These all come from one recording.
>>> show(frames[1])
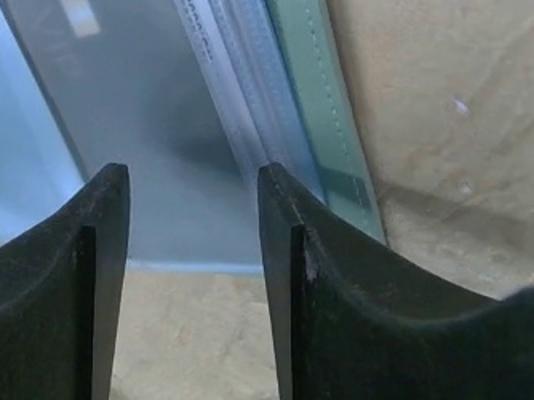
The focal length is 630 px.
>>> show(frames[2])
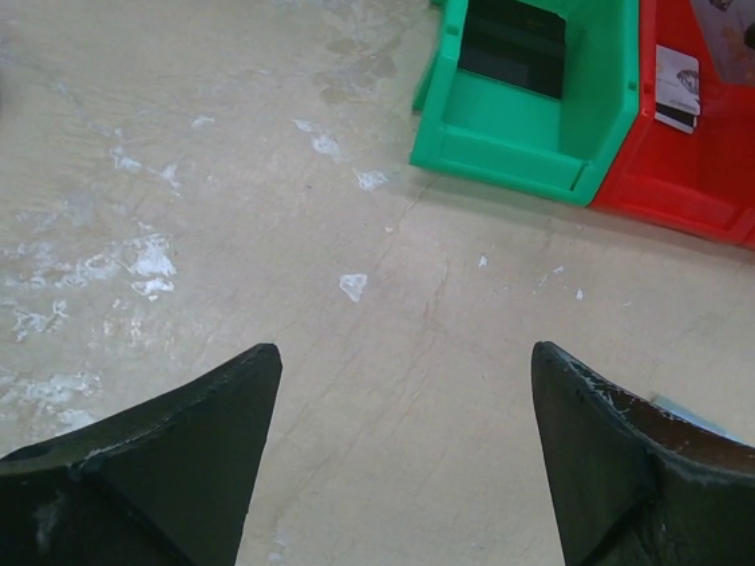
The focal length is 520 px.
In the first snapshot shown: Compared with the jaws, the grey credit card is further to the left in the image.
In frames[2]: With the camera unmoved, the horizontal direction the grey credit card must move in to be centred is left.
